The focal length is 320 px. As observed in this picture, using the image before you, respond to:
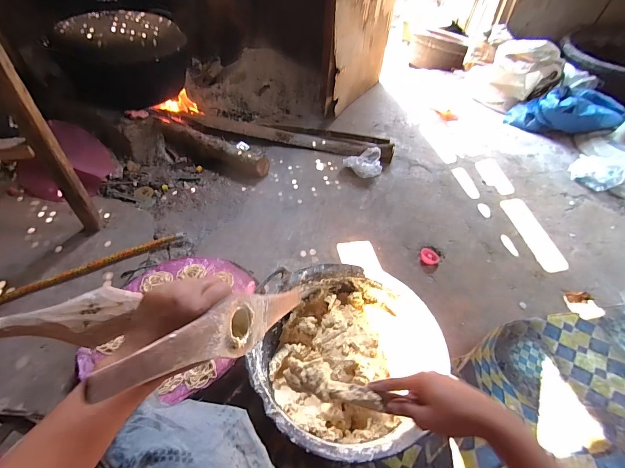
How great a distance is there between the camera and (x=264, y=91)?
72.20 inches

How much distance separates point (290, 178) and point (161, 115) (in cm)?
78.2

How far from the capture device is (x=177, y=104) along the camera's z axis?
63.69 inches

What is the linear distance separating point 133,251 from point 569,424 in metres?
1.287

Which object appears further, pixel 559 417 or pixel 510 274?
pixel 510 274

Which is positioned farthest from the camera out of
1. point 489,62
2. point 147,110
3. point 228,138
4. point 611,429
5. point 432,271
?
point 489,62

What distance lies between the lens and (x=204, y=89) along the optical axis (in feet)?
5.690

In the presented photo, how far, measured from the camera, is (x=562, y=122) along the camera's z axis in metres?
1.619

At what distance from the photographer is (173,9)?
1.773 m

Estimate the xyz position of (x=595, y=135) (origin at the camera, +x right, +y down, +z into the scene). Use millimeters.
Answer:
(1480, -518, 1688)

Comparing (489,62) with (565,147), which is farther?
(489,62)

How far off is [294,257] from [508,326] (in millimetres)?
660

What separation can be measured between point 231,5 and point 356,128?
3.142 ft

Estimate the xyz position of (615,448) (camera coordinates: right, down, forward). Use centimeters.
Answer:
(69.4, 49.1, 73.9)

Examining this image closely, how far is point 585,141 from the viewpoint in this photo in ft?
5.466

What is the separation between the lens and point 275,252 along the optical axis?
1.087 m

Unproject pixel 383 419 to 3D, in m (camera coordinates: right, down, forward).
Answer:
(0.147, 0.384, 0.666)

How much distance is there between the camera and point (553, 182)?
1.451m

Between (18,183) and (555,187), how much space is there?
2.238 metres

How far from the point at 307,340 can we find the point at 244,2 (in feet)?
6.023

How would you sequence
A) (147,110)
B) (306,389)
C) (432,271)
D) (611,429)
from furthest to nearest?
(147,110) → (432,271) → (611,429) → (306,389)

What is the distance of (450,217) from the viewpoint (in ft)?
4.172

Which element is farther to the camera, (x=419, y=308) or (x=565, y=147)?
(x=565, y=147)
